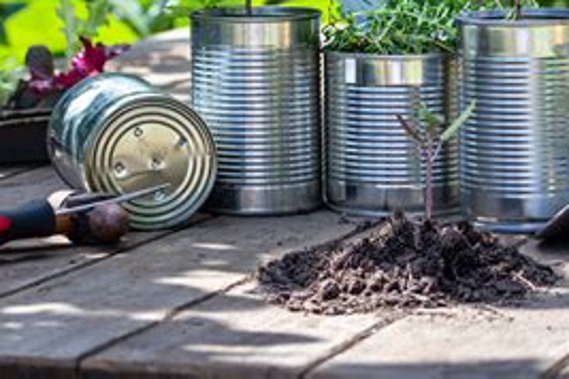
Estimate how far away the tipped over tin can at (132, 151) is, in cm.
205.1
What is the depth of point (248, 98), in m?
2.109
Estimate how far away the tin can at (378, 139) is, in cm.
207.4
